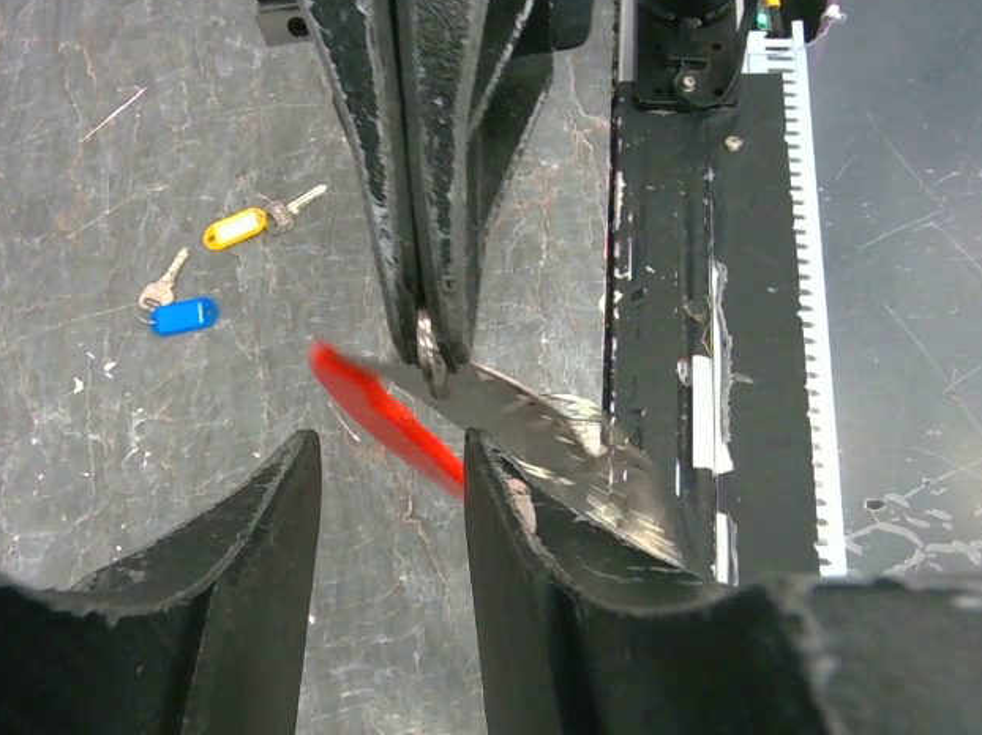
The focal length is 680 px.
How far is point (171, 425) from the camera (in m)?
0.45
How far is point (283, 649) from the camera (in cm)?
10.0
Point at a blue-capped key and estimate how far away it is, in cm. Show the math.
Location: (183, 314)
Opposite edges: (152, 321), (217, 311)
Size in the image = sqrt((217 - 152)**2 + (321 - 311)**2) = 66 px
Physical size ~ 4.6 cm
Distance = focal length * physical size / size in the image = 680 * 4.6 / 66 = 47.4 cm
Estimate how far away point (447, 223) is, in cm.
11.4
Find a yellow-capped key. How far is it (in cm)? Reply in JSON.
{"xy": [239, 227], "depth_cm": 48.7}
